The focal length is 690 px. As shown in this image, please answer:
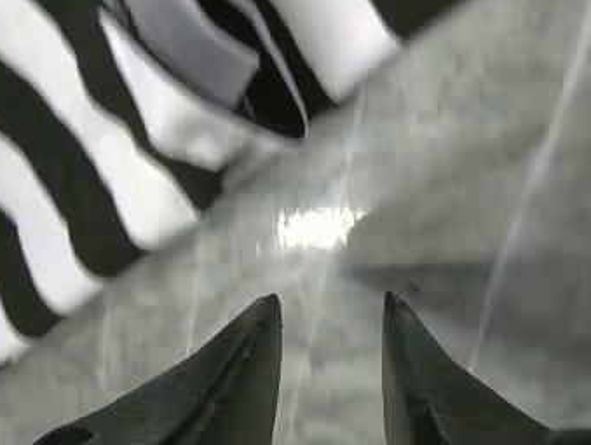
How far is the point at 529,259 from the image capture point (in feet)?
0.460

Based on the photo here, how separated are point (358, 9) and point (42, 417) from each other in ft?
0.588

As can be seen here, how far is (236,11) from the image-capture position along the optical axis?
146mm

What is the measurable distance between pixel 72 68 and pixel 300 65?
51 mm

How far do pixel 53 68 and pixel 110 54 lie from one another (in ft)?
0.074

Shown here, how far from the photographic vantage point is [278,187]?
16.5 cm

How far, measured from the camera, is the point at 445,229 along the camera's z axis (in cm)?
14.7

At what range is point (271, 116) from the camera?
0.148 meters

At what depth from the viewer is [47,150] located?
0.173 metres

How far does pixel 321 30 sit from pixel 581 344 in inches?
3.39

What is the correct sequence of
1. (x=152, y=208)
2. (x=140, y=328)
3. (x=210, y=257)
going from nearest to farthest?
1. (x=152, y=208)
2. (x=210, y=257)
3. (x=140, y=328)

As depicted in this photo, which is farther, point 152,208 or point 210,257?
point 210,257

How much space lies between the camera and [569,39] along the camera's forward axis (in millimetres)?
124

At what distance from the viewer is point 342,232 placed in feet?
0.526

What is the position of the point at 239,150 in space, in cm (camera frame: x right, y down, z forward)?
(-1.2, -1.5, 14.9)

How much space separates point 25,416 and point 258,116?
0.520 ft

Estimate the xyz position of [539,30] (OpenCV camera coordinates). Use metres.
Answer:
(0.046, -0.036, 0.126)

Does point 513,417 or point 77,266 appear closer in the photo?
point 513,417

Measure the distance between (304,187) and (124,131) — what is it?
42 millimetres

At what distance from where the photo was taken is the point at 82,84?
0.156 meters

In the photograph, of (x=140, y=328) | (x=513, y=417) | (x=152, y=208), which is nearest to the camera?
(x=513, y=417)

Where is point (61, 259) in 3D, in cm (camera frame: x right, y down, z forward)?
(-6.0, 0.9, 18.1)

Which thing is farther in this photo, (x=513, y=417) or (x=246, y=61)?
(x=246, y=61)
